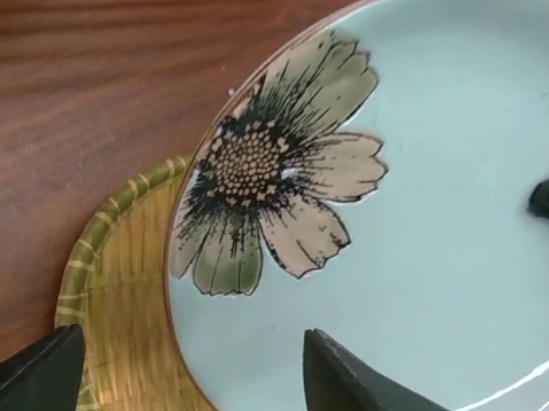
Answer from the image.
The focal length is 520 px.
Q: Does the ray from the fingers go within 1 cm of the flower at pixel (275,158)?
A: no
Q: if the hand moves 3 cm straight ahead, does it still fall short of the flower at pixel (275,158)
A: yes
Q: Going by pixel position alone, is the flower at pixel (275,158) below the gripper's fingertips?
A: no
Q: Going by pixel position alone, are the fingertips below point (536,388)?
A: no
